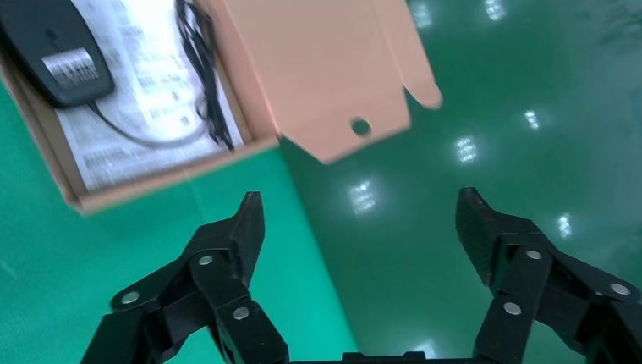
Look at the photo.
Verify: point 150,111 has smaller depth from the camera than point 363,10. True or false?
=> true
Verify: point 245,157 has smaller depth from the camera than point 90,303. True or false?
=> false
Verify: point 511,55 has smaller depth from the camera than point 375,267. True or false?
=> false
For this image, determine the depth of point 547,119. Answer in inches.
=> I'd say 30.3 inches.
